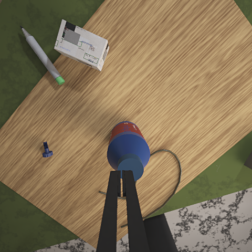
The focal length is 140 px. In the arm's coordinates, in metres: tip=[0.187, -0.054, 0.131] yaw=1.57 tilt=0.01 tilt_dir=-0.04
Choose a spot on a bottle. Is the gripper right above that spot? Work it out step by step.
Bottle: pixel (128, 149)
Spot straight below the gripper: (121, 148)
Gap right in the picture ~ 0.009 m
Gap up in the picture ~ 0.000 m
Picture right, in the arm's axes = (cos(yaw), sin(yaw)) = (cos(1.57), sin(1.57)) = (0.001, 1.000)
Picture up, in the arm's axes = (-sin(yaw), cos(yaw)) = (-1.000, 0.001)
Move = gap right * picture right + gap up * picture up = 0.009 * (0.001, 1.000) + 0.000 * (-1.000, 0.001) = (0.000, 0.009) m
Target = tip + move = (0.187, -0.054) + (0.000, 0.009) = (0.187, -0.045) m
Distance to move = sqrt(0.000**2 + 0.009**2) = 0.009 m
Lined up (within 0.02 m)? 0.009 < 0.02, so yes
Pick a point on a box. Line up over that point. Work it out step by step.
Box: pixel (81, 45)
Spot straight below the gripper: (121, 148)
Gap right in the picture ~ -0.058 m
Gap up in the picture ~ 0.142 m
Picture right, in the arm's axes = (cos(yaw), sin(yaw)) = (cos(1.57), sin(1.57)) = (0.001, 1.000)
Picture up, in the arm's axes = (-sin(yaw), cos(yaw)) = (-1.000, 0.001)
Move = gap right * picture right + gap up * picture up = -0.058 * (0.001, 1.000) + 0.142 * (-1.000, 0.001) = (-0.142, -0.058) m
Target = tip + move = (0.187, -0.054) + (-0.142, -0.058) = (0.045, -0.112) m
Distance to move = sqrt((-0.142)**2 + (-0.058)**2) = 0.153 m
Lined up to begin with (within 0.02 m)? 0.153 >= 0.02, so no
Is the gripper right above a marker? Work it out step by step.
Marker: pixel (43, 57)
Spot straight below the gripper: (121, 148)
Gap right in the picture ~ -0.133 m
Gap up in the picture ~ 0.132 m
Picture right, in the arm's axes = (cos(yaw), sin(yaw)) = (cos(1.57), sin(1.57)) = (0.001, 1.000)
Picture up, in the arm's axes = (-sin(yaw), cos(yaw)) = (-1.000, 0.001)
Move = gap right * picture right + gap up * picture up = -0.133 * (0.001, 1.000) + 0.132 * (-1.000, 0.001) = (-0.132, -0.133) m
Target = tip + move = (0.187, -0.054) + (-0.132, -0.133) = (0.055, -0.187) m
Distance to move = sqrt((-0.132)**2 + (-0.133)**2) = 0.187 m
Lined up (within 0.02 m)? 0.187 >= 0.02, so no
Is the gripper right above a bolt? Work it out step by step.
Bolt: pixel (46, 150)
Spot straight below the gripper: (121, 148)
Gap right in the picture ~ -0.150 m
Gap up in the picture ~ -0.042 m
Picture right, in the arm's axes = (cos(yaw), sin(yaw)) = (cos(1.57), sin(1.57)) = (0.001, 1.000)
Picture up, in the arm's axes = (-sin(yaw), cos(yaw)) = (-1.000, 0.001)
Move = gap right * picture right + gap up * picture up = -0.150 * (0.001, 1.000) + (-0.042) * (-1.000, 0.001) = (0.042, -0.150) m
Target = tip + move = (0.187, -0.054) + (0.042, -0.150) = (0.229, -0.204) m
Distance to move = sqrt(0.042**2 + (-0.150)**2) = 0.156 m
Lined up (within 0.02 m)? 0.156 >= 0.02, so no
